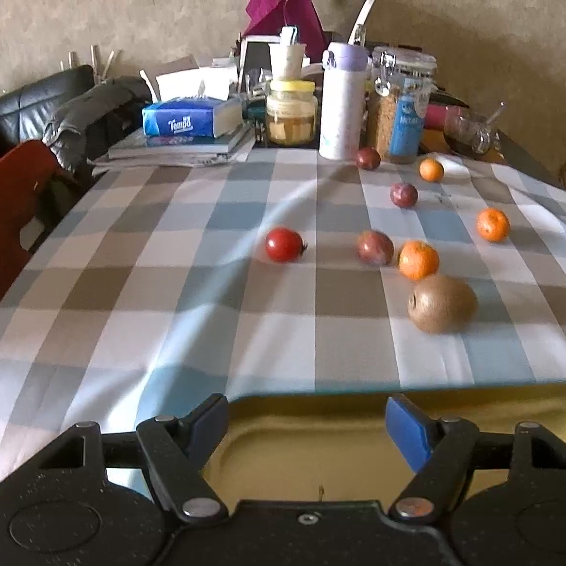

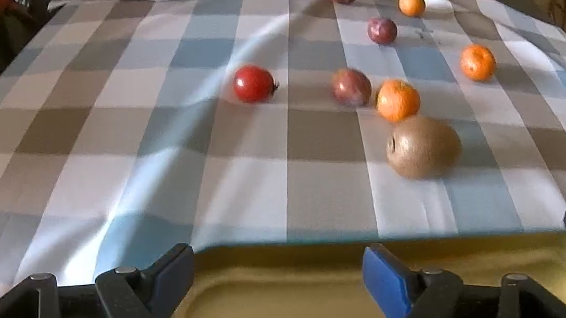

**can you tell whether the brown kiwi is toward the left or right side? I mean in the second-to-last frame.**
right

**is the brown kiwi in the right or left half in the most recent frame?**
right

